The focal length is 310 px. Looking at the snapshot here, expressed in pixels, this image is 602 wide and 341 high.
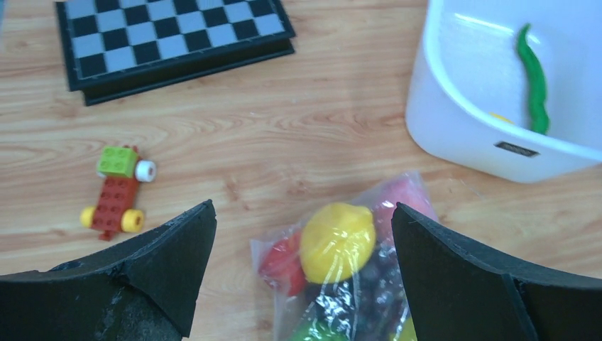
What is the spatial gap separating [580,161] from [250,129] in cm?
39.1

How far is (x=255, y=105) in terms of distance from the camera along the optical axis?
17.69 inches

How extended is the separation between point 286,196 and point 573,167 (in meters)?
0.338

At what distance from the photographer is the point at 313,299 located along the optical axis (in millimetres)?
299

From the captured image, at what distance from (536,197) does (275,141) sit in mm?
382

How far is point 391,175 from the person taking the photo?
0.429 meters

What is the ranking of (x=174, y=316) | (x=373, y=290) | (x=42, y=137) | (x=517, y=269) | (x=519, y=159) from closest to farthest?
(x=517, y=269) → (x=174, y=316) → (x=373, y=290) → (x=519, y=159) → (x=42, y=137)

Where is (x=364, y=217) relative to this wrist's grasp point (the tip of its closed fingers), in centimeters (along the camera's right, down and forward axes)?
(5.7, 2.5, 14.5)

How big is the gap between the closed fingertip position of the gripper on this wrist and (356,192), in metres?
0.275

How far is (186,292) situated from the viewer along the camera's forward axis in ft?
0.375

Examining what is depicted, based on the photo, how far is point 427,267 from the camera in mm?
108

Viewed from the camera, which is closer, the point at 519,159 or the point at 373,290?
the point at 373,290

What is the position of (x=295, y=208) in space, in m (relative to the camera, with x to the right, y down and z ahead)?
(-0.014, 0.045, 0.402)

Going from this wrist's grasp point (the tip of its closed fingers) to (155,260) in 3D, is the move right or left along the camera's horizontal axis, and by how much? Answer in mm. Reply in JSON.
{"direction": "left", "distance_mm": 43}

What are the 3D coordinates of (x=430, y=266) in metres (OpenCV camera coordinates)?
(0.043, 0.032, 0.106)

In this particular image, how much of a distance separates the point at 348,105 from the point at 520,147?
0.745 ft

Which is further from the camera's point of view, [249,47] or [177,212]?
[249,47]

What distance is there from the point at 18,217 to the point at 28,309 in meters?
0.443

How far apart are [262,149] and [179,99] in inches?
5.69

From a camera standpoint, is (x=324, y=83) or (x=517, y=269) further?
(x=324, y=83)

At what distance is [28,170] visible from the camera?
390 millimetres

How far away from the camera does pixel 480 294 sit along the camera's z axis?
0.077 metres

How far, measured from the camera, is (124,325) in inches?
2.95

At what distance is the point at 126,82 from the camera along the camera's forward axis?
418 mm

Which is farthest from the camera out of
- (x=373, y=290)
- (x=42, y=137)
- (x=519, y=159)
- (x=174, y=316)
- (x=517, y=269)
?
(x=42, y=137)

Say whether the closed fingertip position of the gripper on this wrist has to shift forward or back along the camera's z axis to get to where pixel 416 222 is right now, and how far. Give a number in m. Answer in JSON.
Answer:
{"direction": "back", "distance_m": 0.028}

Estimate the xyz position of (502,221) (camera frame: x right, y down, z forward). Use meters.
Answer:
(0.269, 0.066, 0.419)
